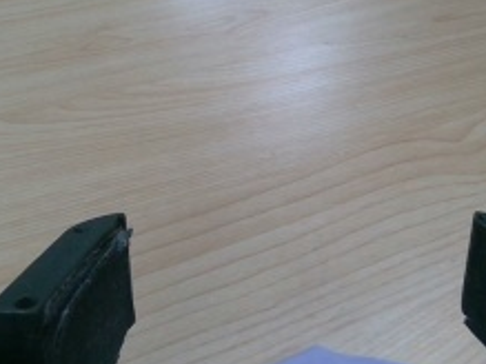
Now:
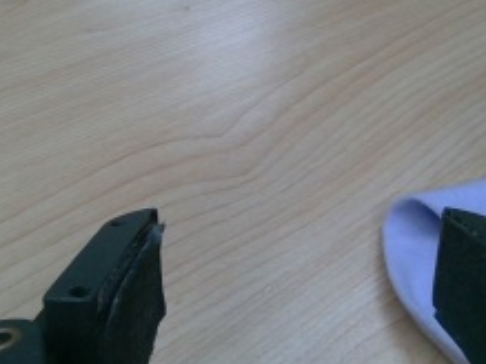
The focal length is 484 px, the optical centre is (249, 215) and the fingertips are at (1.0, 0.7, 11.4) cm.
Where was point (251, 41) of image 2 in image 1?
[464, 70]
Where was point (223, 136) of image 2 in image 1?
[460, 142]
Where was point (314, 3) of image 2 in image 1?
out of view
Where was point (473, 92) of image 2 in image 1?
out of view
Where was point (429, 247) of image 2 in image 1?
out of view
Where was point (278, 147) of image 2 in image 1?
out of view
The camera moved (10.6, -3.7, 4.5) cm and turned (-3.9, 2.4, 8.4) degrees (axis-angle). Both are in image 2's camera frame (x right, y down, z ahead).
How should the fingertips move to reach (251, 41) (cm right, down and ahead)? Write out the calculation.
Match in image 1: (464, 70)
Lens distortion: small
Without the rotation = (464, 70) rotated by (3.9, -2.4, -8.4) degrees = (419, 7)
Shift in x = 419 − 251 = 168 px
Pixels from centre = 419 − 249 = 170 px
Depth = (focal length × move right − pixels from centre × move ahead) / shift = (484 × 10.6 − 170 × 4.5) / 168 = (5130.4 − 765) / 168 = 4365.4 / 168 = 26.0 cm
Right of the camera = (x − centre x) × depth / focal length = (251 − 249) × 26.0 / 484 = 0.1 cm
Down from the camera = (y − centre y) × depth / focal length = (41 − 215) × 26.0 / 484 = -9.3 cm
From the fingertips = (right, down, depth) − fingertips = (0.1, -9.3, 26.0) − (1.0, 0.7, 11.4) = (-0.9, -10.0, 14.6) cm
Is that point where the fingertips would close? no
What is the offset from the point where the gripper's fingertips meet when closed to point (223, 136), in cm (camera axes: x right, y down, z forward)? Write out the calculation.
Match in image 1: (460, 142)
Lens distortion: small
Without the rotation = (460, 142) rotated by (3.9, -2.4, -8.4) degrees = (424, 81)
Shift in x = 424 − 223 = 201 px
Pixels from centre = 424 − 249 = 175 px
Depth = (focal length × move right − pixels from centre × move ahead) / shift = (484 × 10.6 − 175 × 4.5) / 201 = (5130.4 − 787.5) / 201 = 4342.9 / 201 = 21.6 cm
Right of the camera = (x − centre x) × depth / focal length = (223 − 249) × 21.6 / 484 = -1.2 cm
Down from the camera = (y − centre y) × depth / focal length = (136 − 215) × 21.6 / 484 = -3.5 cm
From the fingertips = (right, down, depth) − fingertips = (-1.2, -3.5, 21.6) − (1.0, 0.7, 11.4) = (-2.2, -4.2, 10.2) cm
Is that point where the fingertips would close? no
